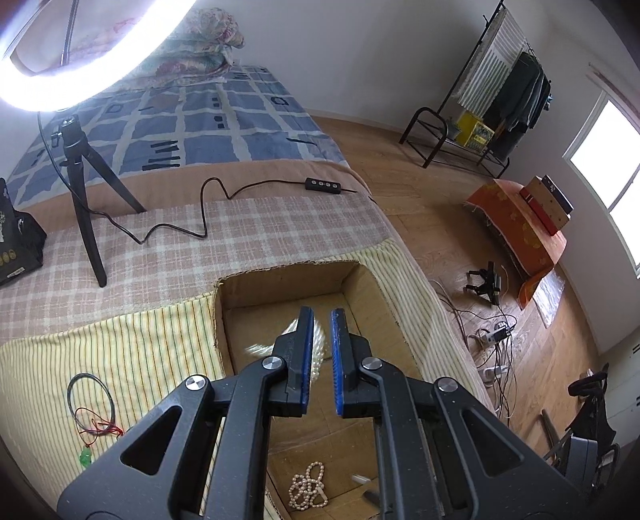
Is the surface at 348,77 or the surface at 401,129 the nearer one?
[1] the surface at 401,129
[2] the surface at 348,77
2
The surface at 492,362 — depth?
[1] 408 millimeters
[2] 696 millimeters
2
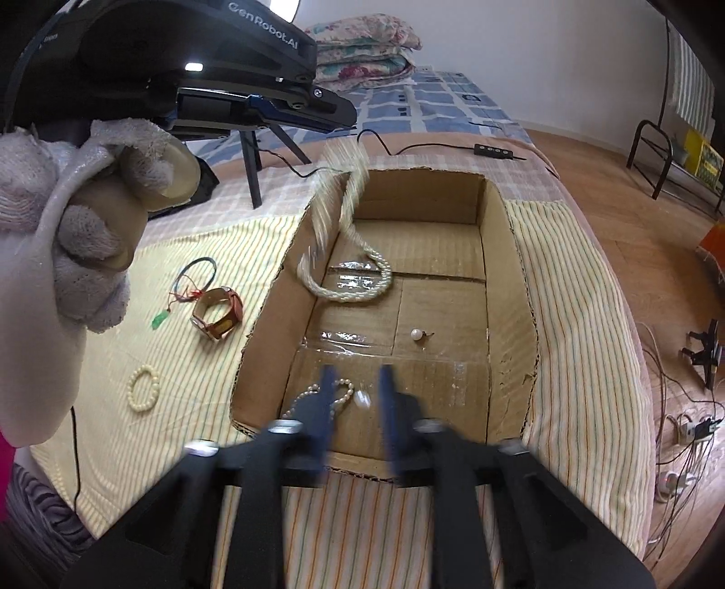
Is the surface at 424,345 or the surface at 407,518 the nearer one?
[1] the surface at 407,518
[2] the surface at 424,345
1
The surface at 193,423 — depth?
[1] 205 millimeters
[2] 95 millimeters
1
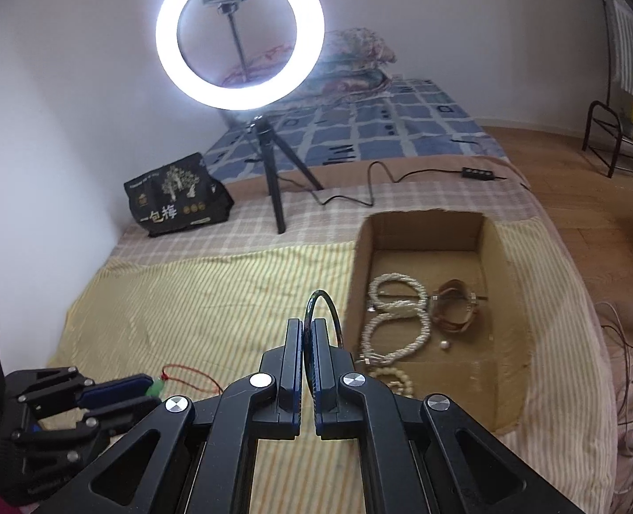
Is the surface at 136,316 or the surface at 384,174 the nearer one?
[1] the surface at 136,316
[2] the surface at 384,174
1
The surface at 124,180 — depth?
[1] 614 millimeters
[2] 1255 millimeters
1
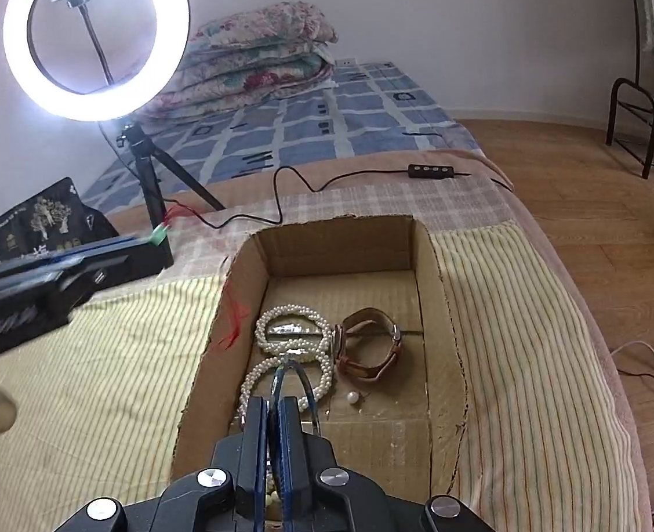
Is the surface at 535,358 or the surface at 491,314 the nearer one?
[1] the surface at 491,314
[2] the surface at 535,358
2
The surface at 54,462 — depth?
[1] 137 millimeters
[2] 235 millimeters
2
